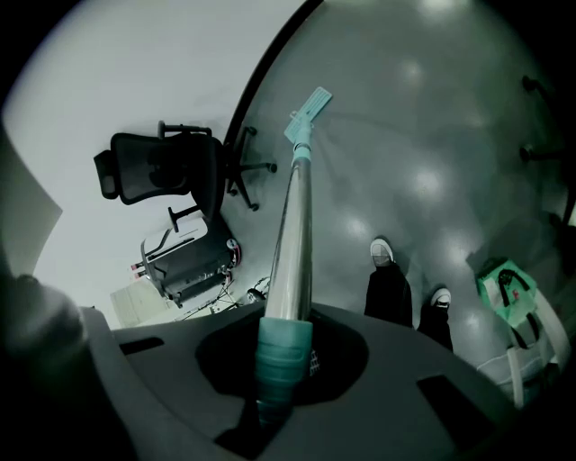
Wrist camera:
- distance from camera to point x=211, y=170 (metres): 0.69
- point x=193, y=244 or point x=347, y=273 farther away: point x=193, y=244
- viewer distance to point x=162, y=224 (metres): 1.35
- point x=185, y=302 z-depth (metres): 2.00
